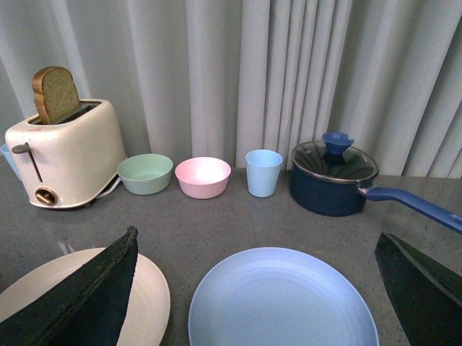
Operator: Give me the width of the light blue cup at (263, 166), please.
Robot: Somewhere near 65 mm.
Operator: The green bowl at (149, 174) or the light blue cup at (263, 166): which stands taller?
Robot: The light blue cup is taller.
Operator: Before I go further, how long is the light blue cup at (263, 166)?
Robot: Estimated 102 mm.
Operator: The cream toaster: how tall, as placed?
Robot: I'd say 162 mm.
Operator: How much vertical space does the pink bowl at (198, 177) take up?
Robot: Its top is 42 mm up.
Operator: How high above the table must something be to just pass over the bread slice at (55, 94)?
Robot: Its top is 236 mm up.
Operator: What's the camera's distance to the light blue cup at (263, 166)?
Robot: It's about 556 mm away.
